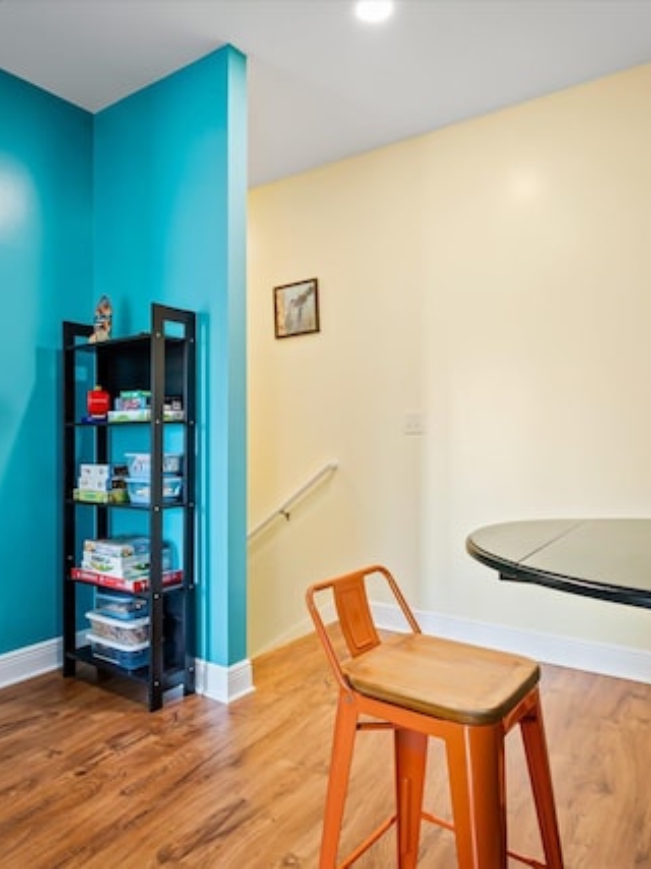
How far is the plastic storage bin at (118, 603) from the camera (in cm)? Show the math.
Edges: (94, 602), (150, 612)
Actual span ≈ 23.5 cm
Span in the image = √((150 − 94)² + (612 − 602)²) = 57 px
Focal length ≈ 600 px
Distance = focal length × actual span ÷ span in the image = 600 × 23.5 ÷ 57 = 247.4 cm
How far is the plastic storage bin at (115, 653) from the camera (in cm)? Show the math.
Edges: (89, 650), (149, 658)
Actual span ≈ 24.8 cm
Span in the image = √((149 − 89)² + (658 − 650)²) = 61 px
Distance = focal length × actual span ÷ span in the image = 600 × 24.8 ÷ 61 = 243.9 cm
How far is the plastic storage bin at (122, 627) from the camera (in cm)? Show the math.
Edges: (85, 617), (151, 622)
Actual span ≈ 26.6 cm
Span in the image = √((151 − 85)² + (622 − 617)²) = 66 px
Distance = focal length × actual span ÷ span in the image = 600 × 26.6 ÷ 66 = 241.8 cm
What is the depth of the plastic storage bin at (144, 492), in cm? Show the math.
Edges: (127, 492), (183, 489)
Actual span ≈ 22.8 cm
Span in the image = √((183 − 127)² + (492 − 489)²) = 56 px
Distance = focal length × actual span ÷ span in the image = 600 × 22.8 ÷ 56 = 244.3 cm
